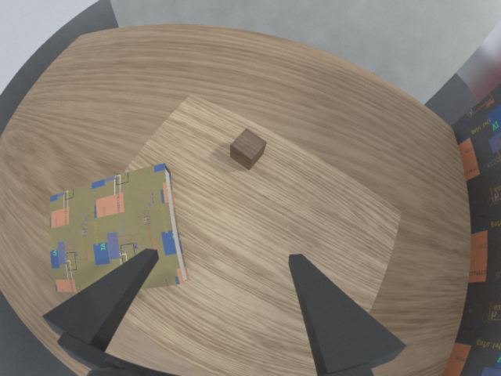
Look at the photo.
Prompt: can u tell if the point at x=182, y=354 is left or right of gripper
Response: Left for the point at x=182, y=354.

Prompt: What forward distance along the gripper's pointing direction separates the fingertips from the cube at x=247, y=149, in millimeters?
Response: That'd be 127 millimeters.

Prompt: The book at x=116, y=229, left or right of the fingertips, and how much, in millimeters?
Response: Should be 123 millimeters to the left.

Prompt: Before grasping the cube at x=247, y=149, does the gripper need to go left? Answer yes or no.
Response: No.

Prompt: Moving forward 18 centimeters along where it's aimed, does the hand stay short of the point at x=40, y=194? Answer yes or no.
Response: No.

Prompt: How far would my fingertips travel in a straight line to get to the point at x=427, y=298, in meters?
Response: Looks like 0.344 meters.

